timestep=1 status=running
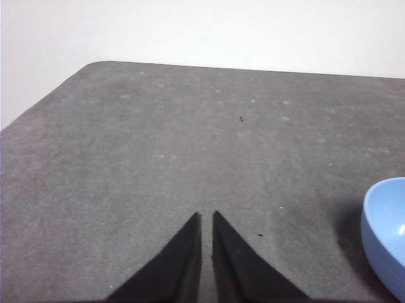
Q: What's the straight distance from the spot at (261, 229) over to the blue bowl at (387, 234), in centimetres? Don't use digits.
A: eleven centimetres
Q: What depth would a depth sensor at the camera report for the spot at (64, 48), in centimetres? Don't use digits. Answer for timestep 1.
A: sixty-seven centimetres
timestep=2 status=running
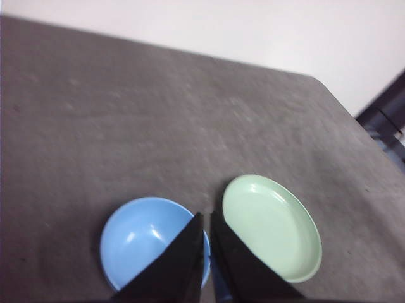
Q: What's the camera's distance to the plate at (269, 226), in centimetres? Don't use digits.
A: fifty-one centimetres
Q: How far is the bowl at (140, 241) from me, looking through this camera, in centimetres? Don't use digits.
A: thirty-nine centimetres
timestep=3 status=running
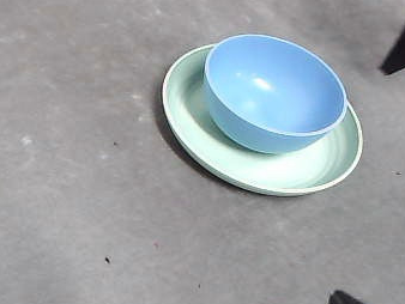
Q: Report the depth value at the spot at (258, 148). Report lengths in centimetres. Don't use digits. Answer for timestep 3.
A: fifty centimetres
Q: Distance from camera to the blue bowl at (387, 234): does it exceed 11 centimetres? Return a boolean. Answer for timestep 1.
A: true
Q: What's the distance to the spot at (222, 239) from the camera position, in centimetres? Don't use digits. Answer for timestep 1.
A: ten centimetres
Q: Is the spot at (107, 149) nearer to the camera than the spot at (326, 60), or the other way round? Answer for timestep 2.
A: the spot at (107, 149)
